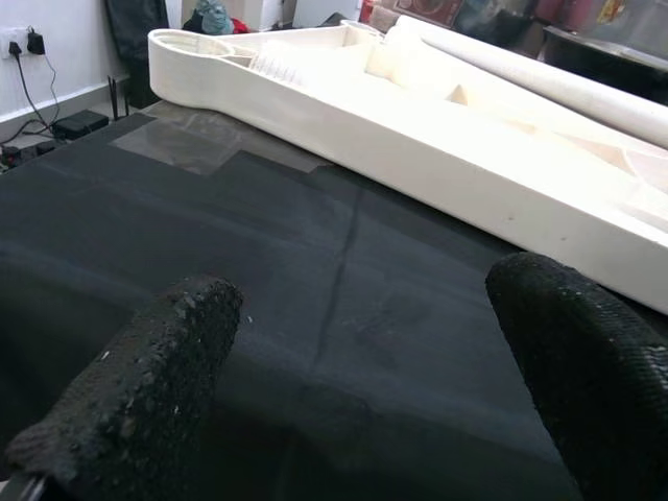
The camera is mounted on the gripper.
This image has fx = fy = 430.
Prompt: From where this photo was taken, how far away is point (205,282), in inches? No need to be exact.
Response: It's roughly 3 in from the lens.

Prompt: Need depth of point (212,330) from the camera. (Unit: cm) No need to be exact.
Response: Depth: 8 cm.

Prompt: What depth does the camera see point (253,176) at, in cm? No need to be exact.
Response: Maybe 25 cm.

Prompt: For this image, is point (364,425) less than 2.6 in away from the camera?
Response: No

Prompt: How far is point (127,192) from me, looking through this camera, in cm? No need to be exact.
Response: It's roughly 20 cm from the lens.

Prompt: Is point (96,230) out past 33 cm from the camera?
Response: No

